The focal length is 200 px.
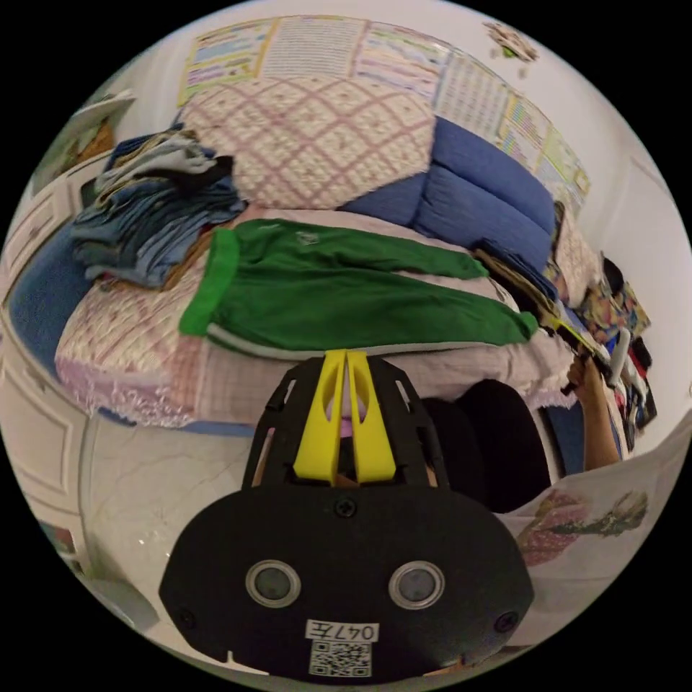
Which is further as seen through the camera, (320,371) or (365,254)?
(365,254)

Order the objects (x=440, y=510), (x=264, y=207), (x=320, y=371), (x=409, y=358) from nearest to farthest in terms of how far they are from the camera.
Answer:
(x=440, y=510), (x=320, y=371), (x=409, y=358), (x=264, y=207)

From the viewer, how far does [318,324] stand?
0.402 metres

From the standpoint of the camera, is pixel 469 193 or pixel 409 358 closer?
pixel 409 358

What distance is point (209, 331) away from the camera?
1.037 feet

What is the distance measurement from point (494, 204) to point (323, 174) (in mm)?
986

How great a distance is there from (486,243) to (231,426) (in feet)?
4.352

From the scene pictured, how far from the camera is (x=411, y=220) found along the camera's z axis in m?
0.918

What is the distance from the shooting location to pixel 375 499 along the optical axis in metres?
0.049

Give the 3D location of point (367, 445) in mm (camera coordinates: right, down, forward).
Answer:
(7, 34, 70)

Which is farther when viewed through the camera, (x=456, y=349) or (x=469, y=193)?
(x=469, y=193)

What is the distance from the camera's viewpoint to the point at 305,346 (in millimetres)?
368

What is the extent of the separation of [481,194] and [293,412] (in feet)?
4.562

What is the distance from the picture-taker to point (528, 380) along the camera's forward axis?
50.4cm

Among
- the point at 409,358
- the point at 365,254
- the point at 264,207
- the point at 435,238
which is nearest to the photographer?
the point at 409,358

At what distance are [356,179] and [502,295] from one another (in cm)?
81.8

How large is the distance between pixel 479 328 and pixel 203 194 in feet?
3.180

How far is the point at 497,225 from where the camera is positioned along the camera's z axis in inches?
34.07

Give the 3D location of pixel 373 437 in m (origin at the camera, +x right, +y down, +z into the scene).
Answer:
(0.010, 0.032, 0.073)

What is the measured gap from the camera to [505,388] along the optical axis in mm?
398

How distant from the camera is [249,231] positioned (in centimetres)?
47.9

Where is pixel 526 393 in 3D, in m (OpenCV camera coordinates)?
(0.627, 0.138, 0.537)

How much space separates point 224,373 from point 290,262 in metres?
0.344
